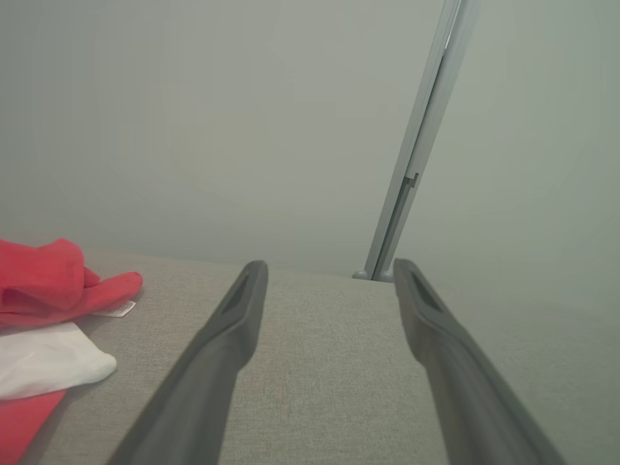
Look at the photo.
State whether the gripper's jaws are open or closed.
The gripper's jaws are open.
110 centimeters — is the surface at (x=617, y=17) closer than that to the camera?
yes
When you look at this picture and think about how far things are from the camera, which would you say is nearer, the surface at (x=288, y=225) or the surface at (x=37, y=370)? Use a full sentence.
The nearer to the camera, of the surface at (x=288, y=225) and the surface at (x=37, y=370), is the surface at (x=37, y=370).
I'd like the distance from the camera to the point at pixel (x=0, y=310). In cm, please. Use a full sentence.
The camera sees the point at pixel (x=0, y=310) at a depth of 21.7 centimeters.
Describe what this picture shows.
A gripper with two grey fingers is over a grey surface with crumpled red and white cloth on the left, in front of pale panels and a metal post.
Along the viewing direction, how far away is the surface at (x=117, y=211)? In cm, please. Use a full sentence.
In this image, the depth of the surface at (x=117, y=211) is roughly 65.5 centimeters.
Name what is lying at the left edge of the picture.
Red and white fabric
